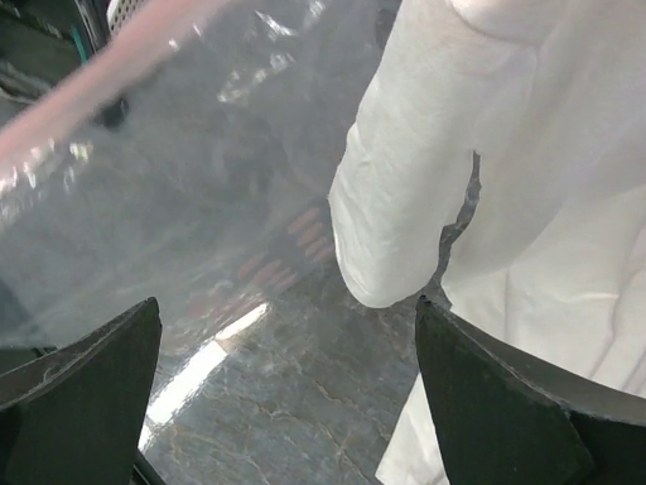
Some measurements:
From where the picture was taken, point (121, 418) is about 111 millimetres away.
Looking through the camera, point (492, 1) is about 109 millimetres away.
From the camera, point (365, 330) is more distant than point (437, 361) by 346 millimetres.
From where the picture was taken, point (606, 344) is about 425 millimetres away.
